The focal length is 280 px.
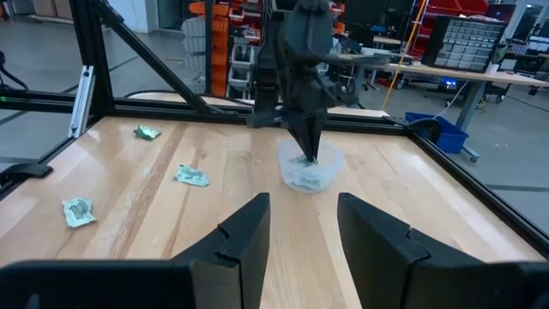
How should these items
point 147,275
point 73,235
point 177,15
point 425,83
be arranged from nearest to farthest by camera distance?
point 147,275
point 73,235
point 425,83
point 177,15

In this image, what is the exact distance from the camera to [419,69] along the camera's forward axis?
2.12 m

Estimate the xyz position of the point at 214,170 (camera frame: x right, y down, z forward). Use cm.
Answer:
(-10.4, 2.5, 46.9)

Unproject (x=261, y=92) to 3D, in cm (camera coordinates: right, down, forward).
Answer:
(-3.3, -14.0, 61.2)

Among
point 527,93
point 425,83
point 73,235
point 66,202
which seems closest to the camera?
point 73,235

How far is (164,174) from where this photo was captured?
1.446 ft

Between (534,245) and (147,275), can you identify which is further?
(534,245)

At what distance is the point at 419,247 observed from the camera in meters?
0.06

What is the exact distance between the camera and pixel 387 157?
1.910 feet

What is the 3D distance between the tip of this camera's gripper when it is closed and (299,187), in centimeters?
33.4

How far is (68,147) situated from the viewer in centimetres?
48.0

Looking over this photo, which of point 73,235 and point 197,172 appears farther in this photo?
point 197,172

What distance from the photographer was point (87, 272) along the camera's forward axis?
1.35 inches

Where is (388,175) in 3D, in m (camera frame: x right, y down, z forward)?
(0.209, 0.037, 0.515)

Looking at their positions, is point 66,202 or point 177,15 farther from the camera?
point 177,15

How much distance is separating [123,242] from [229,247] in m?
0.31

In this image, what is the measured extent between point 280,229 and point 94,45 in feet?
1.68

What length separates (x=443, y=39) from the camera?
2179 millimetres

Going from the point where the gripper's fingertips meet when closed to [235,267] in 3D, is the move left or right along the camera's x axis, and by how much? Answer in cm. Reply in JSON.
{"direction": "left", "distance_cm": 1.9}

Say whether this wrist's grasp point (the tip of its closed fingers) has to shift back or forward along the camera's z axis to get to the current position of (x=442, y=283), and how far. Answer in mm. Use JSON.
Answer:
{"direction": "back", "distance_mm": 60}

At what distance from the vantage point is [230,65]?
225.0 cm

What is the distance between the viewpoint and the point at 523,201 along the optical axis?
6.569 ft

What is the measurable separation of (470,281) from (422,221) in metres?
0.42

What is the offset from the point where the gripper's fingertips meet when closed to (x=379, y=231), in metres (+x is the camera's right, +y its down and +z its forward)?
(0.017, 0.001, -0.037)

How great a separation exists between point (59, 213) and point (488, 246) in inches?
22.39

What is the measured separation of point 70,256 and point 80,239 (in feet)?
0.07

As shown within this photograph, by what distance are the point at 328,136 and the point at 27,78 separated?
3.44 meters
